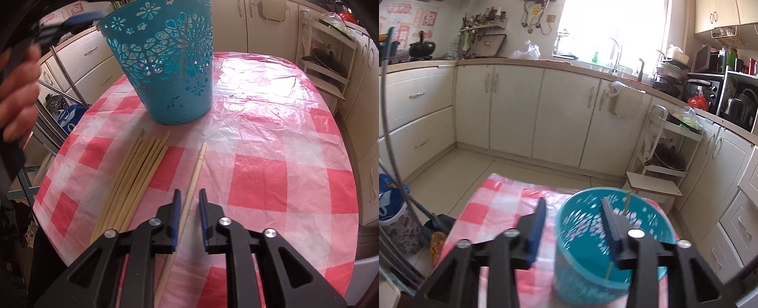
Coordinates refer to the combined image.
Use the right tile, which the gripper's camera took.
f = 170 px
What's the distance from my viewpoint to the basket at (627, 201) (centimetres)? Answer in JSON.
=> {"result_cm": 19.6}
What's the distance from my viewpoint to the spot at (665, 264) (centimetres)? Answer in JSON.
=> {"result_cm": 5.8}
What's the distance from my viewpoint to the spot at (536, 41) (centimetres)? Answer in JSON.
=> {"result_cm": 132.7}
What's the distance from my viewpoint to the spot at (583, 133) (centimetres)? Answer in JSON.
=> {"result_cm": 113.6}
What's the distance from my viewpoint to the spot at (665, 251) (centimetres)? Answer in JSON.
=> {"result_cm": 6.2}
What's the distance from my viewpoint to the spot at (556, 21) (centimetres)? Answer in JSON.
=> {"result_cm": 122.4}
Report the depth value at the spot at (585, 292). Use centimetres. Answer in JSON.
=> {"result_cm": 11.2}
